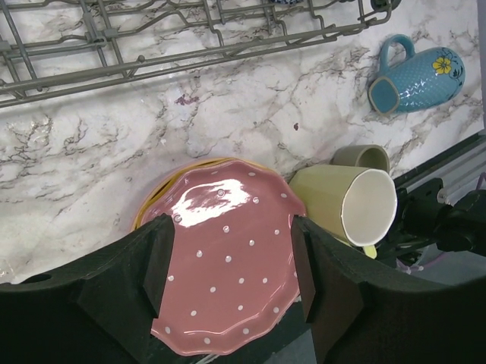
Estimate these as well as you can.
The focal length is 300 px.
Would the mug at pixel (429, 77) sit on the right once the photo is rotated through 180 degrees?
Options: no | yes
Answer: no
Which half of the frame is the worse place to drop a tool that must not touch the mug, left or right?
Options: right | left
Answer: right
